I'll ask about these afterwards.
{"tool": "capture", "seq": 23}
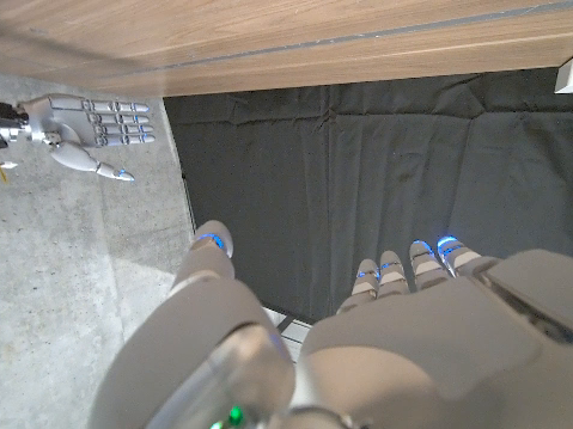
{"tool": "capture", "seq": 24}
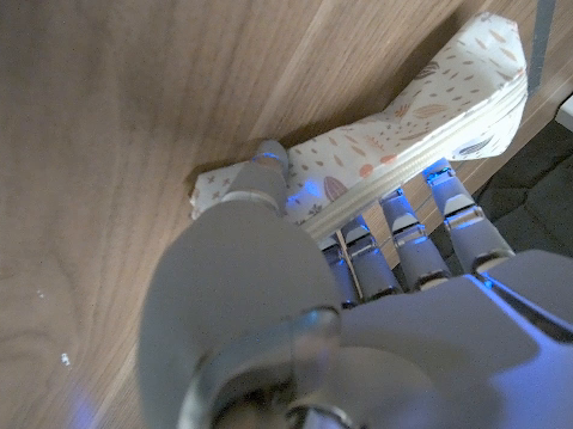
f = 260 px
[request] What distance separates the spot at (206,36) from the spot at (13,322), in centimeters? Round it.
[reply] 15 centimetres
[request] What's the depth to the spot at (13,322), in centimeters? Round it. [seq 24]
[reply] 14 centimetres
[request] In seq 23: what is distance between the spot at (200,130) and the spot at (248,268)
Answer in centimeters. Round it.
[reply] 57 centimetres
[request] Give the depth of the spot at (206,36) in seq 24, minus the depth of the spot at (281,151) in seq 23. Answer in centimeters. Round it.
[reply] -86 centimetres
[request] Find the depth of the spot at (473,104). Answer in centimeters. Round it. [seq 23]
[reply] 61 centimetres
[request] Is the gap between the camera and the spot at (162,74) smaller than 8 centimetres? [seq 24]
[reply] No
